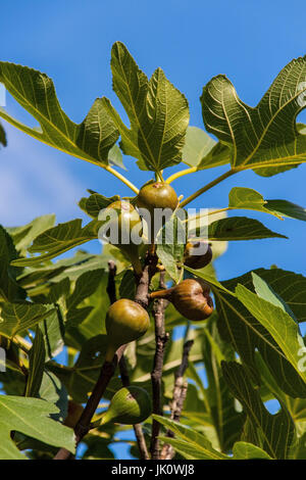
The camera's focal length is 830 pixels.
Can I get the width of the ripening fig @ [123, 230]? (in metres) About 0.033 m.
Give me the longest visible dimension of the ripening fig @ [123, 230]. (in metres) It measures roughly 0.069 m.
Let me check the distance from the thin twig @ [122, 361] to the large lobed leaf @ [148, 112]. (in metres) roughly 0.234 m
